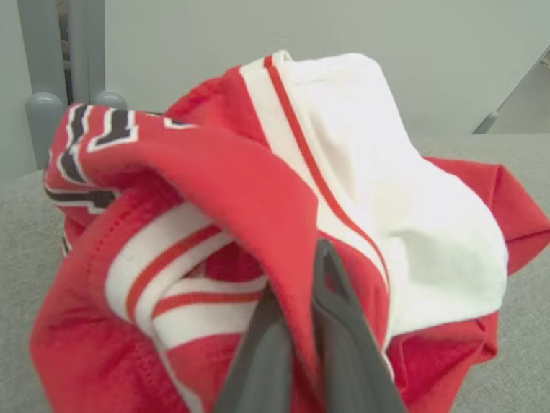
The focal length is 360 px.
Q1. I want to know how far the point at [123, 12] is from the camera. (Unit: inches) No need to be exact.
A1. It's about 16 in away.

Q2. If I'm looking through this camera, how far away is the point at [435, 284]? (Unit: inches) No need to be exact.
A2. Somewhere near 5 in.

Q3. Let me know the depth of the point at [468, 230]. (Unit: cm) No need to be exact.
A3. The point at [468, 230] sits about 13 cm away.

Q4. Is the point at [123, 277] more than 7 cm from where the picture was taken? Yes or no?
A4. Yes.

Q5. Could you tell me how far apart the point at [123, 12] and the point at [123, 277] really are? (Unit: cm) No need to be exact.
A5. Best guess: 40 cm.

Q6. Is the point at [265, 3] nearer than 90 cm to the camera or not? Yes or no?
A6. Yes.

